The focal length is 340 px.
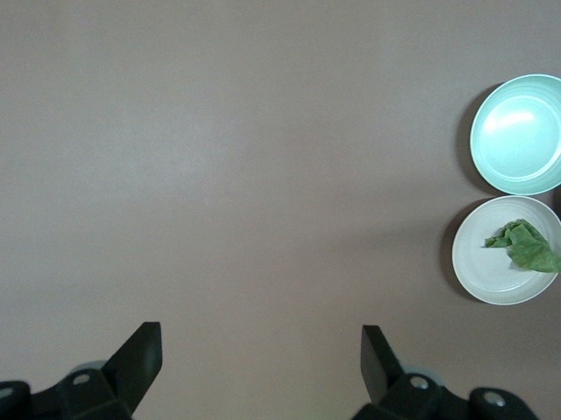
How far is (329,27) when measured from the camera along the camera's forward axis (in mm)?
562

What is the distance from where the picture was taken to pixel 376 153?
0.59 meters

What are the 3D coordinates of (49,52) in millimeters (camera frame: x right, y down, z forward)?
(-396, -273, 571)

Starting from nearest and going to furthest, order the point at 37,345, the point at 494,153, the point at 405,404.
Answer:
the point at 405,404, the point at 494,153, the point at 37,345

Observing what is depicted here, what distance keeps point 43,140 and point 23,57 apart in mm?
139

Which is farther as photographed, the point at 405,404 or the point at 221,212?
the point at 221,212

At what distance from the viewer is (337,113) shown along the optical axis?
581 mm

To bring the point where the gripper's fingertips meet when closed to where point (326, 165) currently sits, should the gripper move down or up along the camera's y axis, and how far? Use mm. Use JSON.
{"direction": "up", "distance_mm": 146}

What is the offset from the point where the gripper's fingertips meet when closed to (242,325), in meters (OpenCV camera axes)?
(-0.067, 0.148, 0.475)

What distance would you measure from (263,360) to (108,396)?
1.974ft

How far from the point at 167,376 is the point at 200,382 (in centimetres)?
6.4

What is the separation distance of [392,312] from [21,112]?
0.75 m

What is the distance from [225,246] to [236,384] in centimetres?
27.7

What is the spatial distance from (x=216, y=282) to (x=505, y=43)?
64.7 cm

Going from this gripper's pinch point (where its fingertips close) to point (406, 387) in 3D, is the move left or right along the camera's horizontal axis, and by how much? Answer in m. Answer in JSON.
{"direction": "right", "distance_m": 0.048}

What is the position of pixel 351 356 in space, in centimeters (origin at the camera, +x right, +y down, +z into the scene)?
(12.9, 27.3, 64.7)

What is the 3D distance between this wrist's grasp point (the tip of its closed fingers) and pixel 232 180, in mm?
459

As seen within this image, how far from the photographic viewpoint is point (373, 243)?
615 millimetres

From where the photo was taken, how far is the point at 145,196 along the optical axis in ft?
1.99

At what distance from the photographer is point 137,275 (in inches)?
24.68

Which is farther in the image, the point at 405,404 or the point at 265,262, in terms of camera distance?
the point at 265,262

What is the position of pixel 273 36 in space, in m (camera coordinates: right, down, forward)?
(-0.016, -0.297, 0.565)

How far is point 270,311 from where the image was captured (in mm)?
635

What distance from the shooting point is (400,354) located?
646mm

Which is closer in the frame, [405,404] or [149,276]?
[405,404]

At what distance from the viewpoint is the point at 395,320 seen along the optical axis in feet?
2.09

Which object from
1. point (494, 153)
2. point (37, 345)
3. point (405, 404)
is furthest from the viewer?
point (37, 345)
